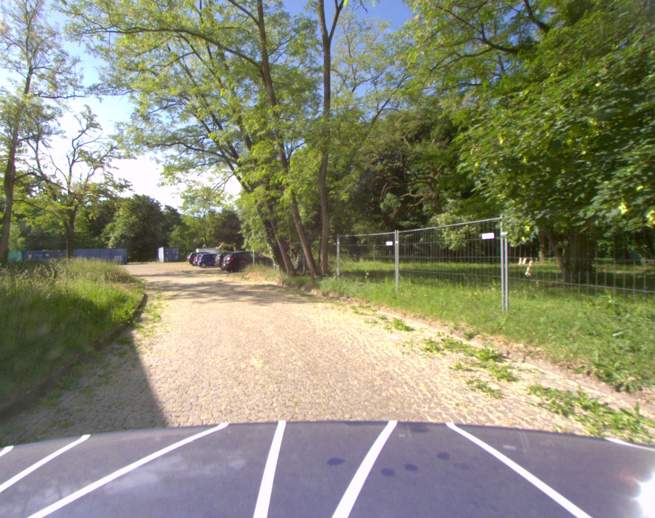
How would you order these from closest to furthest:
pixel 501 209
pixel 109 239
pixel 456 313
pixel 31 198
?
pixel 501 209 → pixel 456 313 → pixel 31 198 → pixel 109 239

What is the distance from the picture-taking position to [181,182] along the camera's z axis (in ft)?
63.2

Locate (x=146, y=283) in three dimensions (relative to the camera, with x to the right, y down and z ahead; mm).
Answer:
(-11266, 1520, 18726)

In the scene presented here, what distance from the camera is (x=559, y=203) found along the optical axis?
4541 millimetres

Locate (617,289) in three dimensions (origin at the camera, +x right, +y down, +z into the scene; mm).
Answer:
(8017, 858, 10561)

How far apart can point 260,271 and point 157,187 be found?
7475mm

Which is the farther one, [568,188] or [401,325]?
[401,325]

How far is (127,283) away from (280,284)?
922cm

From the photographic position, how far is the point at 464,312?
6.89 metres

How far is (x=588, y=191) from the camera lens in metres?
4.02

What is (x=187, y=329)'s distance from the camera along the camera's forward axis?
23.0 feet

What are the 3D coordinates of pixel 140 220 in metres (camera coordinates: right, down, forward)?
(-36.79, -7.54, 58.99)

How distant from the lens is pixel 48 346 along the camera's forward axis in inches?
169

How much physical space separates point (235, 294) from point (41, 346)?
8.26 metres

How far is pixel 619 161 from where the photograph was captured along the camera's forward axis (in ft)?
13.1

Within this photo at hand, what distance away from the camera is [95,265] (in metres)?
18.8

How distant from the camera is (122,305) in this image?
9232 mm

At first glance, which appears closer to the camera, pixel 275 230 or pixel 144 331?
pixel 144 331

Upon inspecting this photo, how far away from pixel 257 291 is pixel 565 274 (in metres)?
10.8

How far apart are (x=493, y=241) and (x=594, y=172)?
240cm

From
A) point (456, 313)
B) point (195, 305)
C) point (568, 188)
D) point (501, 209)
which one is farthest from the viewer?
point (195, 305)

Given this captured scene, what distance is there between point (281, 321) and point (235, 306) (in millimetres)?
2838

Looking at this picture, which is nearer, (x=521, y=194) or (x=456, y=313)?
(x=521, y=194)
